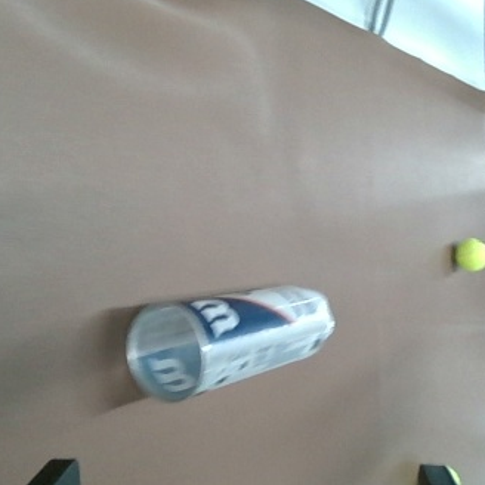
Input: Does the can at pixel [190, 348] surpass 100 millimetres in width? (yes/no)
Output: No.
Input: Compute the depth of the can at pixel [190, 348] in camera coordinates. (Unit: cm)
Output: Approx. 41.6 centimetres.
